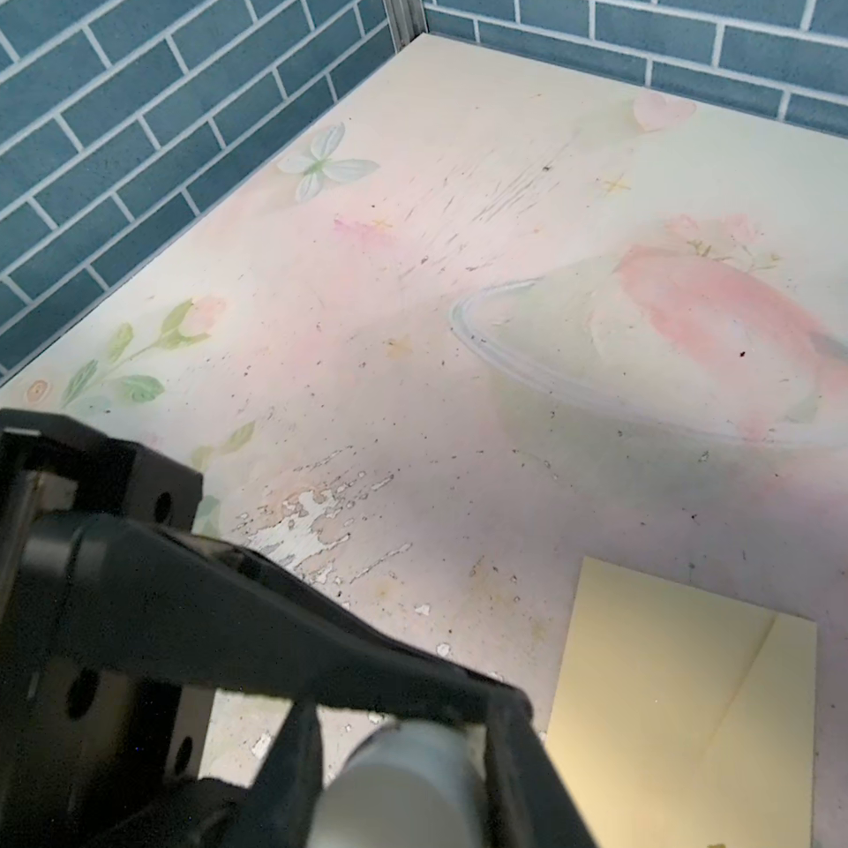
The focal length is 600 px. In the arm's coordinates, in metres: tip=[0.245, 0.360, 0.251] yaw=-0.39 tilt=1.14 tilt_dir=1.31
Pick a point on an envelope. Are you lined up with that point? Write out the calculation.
Envelope: pixel (682, 701)
Spot straight below the gripper: (390, 726)
Gap right in the image ~ 0.081 m
Gap up in the image ~ 0.045 m
Image right, in the arm's axes = (cos(yaw), sin(yaw)) = (cos(-0.39), sin(-0.39)) = (0.925, -0.380)
Image up, in the arm's axes = (-sin(yaw), cos(yaw)) = (0.380, 0.925)
Move = gap right * image right + gap up * image up = 0.081 * (0.925, -0.380) + 0.045 * (0.380, 0.925) = (0.092, 0.011) m
New position = tip + move = (0.245, 0.360) + (0.092, 0.011) = (0.337, 0.371) m
Distance to move = sqrt(0.092**2 + 0.011**2) = 0.093 m
Lined up (within 0.02 m)? 0.093 >= 0.02, so no
